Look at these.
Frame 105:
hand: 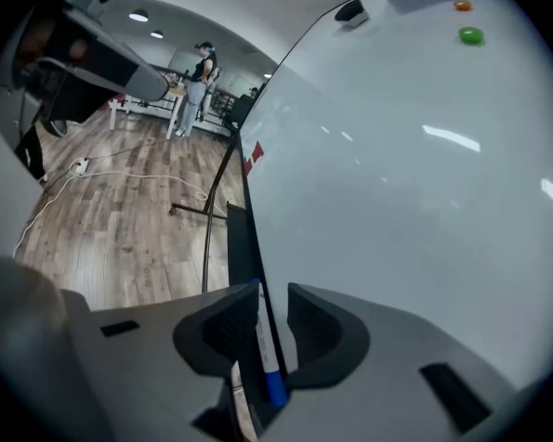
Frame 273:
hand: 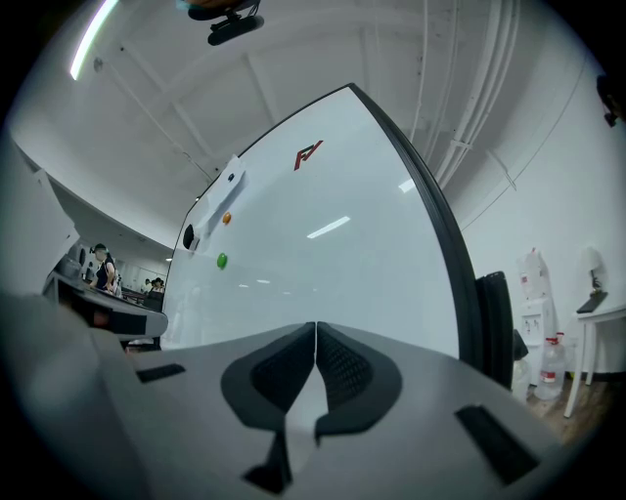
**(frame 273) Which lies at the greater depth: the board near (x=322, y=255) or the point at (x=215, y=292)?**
the point at (x=215, y=292)

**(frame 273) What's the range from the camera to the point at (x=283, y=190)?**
~24.0 cm

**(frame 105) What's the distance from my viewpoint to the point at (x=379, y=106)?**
~9.7 cm

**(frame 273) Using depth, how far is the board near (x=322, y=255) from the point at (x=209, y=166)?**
~376.8 cm

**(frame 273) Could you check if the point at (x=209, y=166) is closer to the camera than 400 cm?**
yes

